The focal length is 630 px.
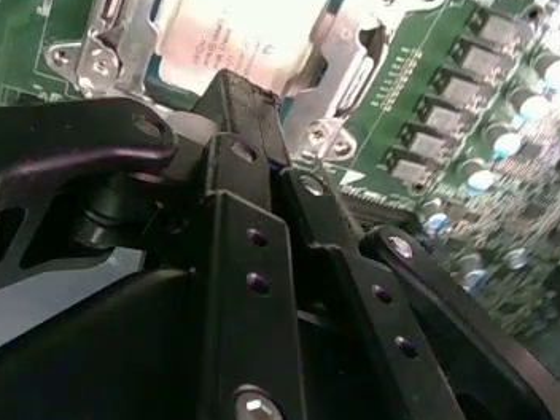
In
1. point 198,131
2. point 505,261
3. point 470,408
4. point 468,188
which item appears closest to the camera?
point 470,408

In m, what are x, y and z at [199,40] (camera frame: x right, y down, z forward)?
(-0.023, -0.049, 0.176)

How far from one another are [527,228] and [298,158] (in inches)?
3.65

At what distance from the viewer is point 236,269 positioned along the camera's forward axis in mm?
84

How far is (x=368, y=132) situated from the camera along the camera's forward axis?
0.692ft

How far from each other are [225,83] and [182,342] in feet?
0.29

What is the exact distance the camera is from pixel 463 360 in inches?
4.29

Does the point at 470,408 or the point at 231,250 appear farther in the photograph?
the point at 470,408

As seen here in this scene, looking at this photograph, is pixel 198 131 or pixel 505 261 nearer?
pixel 198 131

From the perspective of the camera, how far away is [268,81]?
187 mm

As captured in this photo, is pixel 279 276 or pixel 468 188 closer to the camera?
pixel 279 276

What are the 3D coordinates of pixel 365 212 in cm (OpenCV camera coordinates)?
(2.9, 0.0, 22.9)

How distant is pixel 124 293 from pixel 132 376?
0.01m

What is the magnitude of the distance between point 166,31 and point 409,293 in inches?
4.07

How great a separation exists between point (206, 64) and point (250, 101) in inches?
1.46

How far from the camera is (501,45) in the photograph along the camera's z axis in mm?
192

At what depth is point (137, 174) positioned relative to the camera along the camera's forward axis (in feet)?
0.34

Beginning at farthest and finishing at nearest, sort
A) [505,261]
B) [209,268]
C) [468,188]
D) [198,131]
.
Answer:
[505,261], [468,188], [198,131], [209,268]

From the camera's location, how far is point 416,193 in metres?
0.23

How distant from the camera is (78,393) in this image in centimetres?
6.5

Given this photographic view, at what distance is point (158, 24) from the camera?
0.17 m

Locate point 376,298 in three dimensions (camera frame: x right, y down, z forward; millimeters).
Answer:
(14, 13, 97)

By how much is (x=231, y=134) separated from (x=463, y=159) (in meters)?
0.12
